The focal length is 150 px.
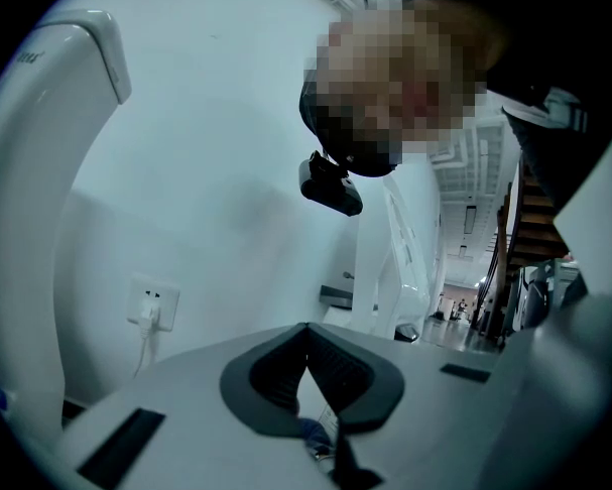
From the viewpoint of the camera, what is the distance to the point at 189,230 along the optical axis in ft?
0.710

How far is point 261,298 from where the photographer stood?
29.9 cm

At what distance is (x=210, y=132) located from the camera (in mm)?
219

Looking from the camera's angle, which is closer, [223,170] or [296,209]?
[223,170]

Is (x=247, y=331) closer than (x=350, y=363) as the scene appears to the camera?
No

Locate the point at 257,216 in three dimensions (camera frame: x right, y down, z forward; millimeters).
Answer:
(-96, -57, 291)

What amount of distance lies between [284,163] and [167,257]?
0.298 m

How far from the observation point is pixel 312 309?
1.261ft

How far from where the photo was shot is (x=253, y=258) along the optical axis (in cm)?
28.8

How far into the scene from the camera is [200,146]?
0.700 feet

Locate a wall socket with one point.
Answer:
(149, 304)

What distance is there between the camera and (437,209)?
68.69 inches

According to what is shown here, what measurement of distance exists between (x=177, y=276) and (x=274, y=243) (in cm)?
19.2

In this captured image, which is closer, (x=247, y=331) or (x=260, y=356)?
(x=260, y=356)

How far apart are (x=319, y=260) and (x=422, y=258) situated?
41.7cm

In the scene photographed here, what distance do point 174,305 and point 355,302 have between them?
0.323 meters

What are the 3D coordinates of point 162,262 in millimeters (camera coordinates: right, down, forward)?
(-231, 28, 190)

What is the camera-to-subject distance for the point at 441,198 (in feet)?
6.836
